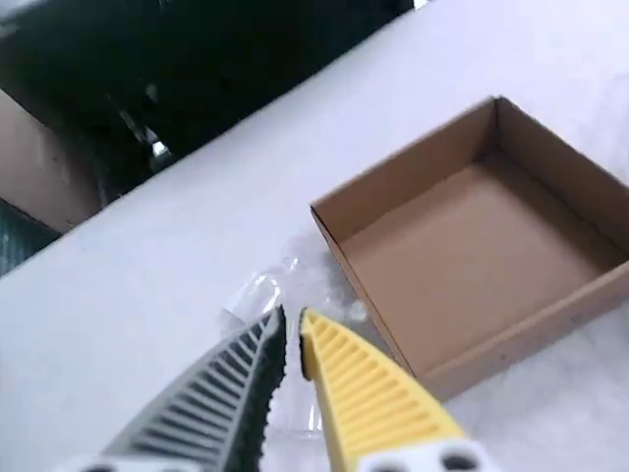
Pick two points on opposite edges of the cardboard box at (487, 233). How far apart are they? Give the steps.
True size: about 15.9 cm
Opposite edges: (429, 135), (551, 341)
Apparent size = sqrt((551 - 429)^2 + (341 - 135)^2) = 239 px
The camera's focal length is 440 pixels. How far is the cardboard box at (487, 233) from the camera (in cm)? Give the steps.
Depth = focal length * true size / apparent size = 440 * 15.9 / 239 = 29.3 cm
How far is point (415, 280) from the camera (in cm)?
31.8
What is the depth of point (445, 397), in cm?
26.6
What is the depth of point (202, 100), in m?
0.68
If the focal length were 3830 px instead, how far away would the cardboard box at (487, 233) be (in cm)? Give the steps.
Depth = focal length * true size / apparent size = 3830 * 15.9 / 239 = 254.8 cm
